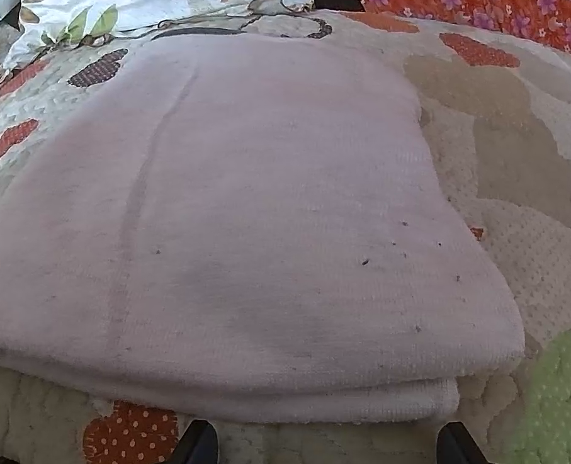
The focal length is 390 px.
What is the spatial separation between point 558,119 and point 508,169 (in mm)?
117

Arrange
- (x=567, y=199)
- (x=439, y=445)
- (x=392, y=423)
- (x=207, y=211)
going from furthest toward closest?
(x=567, y=199), (x=207, y=211), (x=392, y=423), (x=439, y=445)

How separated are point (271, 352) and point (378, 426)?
0.157ft

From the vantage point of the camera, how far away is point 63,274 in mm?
123

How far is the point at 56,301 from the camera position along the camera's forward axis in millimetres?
117

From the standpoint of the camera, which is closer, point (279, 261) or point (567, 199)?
point (279, 261)

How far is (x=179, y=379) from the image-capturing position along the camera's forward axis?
0.353 ft

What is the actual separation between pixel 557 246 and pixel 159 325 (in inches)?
7.89

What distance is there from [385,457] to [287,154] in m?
0.119

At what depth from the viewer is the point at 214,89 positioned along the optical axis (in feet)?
0.688

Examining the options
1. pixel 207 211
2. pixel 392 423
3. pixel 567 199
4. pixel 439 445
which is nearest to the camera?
pixel 439 445

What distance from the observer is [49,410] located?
0.122 meters

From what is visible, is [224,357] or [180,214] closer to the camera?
[224,357]

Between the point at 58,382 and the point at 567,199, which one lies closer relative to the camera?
the point at 58,382

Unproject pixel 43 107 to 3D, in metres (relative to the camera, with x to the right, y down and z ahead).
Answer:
(-0.250, -0.144, 0.334)

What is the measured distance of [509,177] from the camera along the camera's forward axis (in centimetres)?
21.6

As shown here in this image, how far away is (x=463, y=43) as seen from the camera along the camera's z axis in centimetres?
35.4

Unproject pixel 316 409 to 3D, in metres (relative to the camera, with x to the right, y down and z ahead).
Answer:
(0.009, 0.054, 0.110)

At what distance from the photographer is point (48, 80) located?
37.6 cm

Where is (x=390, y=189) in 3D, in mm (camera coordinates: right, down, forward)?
(38, -17, 139)

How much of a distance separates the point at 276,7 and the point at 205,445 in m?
0.457

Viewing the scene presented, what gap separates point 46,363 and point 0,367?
53 mm

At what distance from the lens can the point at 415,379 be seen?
0.332ft
